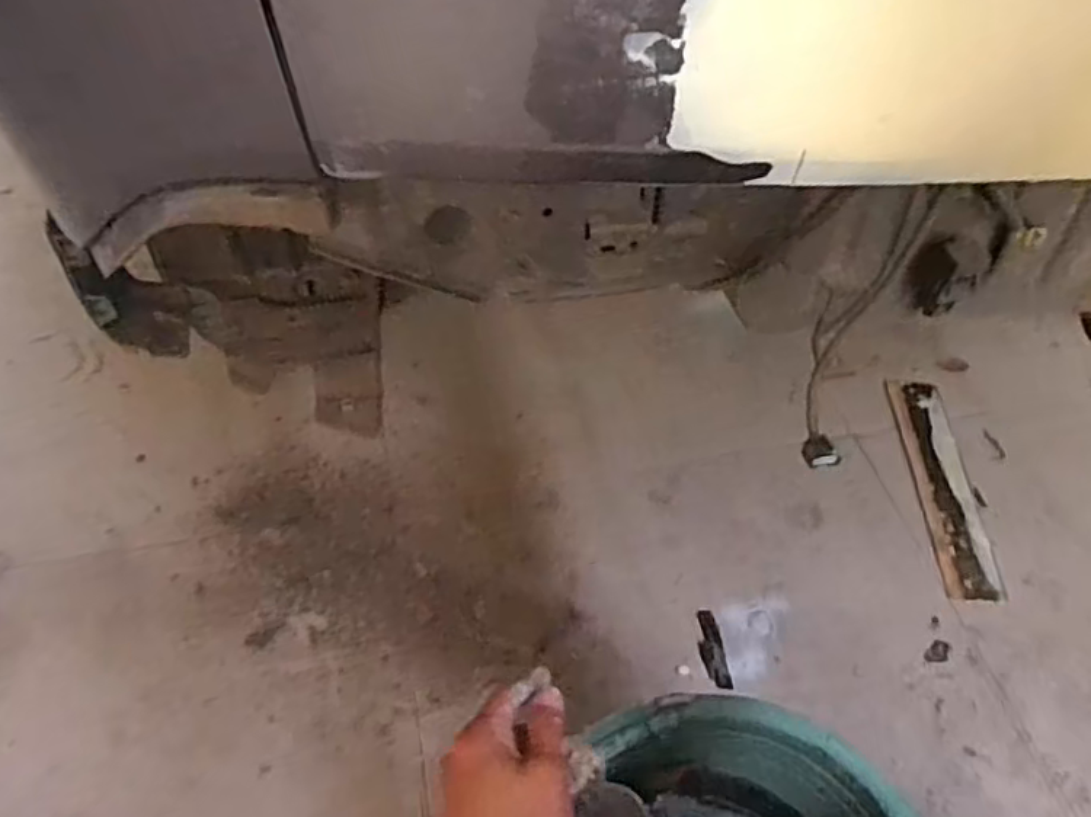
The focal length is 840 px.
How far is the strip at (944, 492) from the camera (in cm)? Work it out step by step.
Edges: (912, 381), (978, 600)
Physical size ≈ 28.5 cm
Size in pixels = √((978 − 912)² + (600 − 381)²) = 229 px
Distance from the camera = focal length × physical size ÷ size in pixels = 840 × 28.5 ÷ 229 = 104.5 cm
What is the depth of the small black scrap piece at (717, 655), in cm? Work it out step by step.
Edges: (701, 609), (721, 689)
Physical size ≈ 8.7 cm
Size in pixels = √((721 − 701)² + (689 − 609)²) = 82 px
Distance from the camera = focal length × physical size ÷ size in pixels = 840 × 8.7 ÷ 82 = 89.1 cm
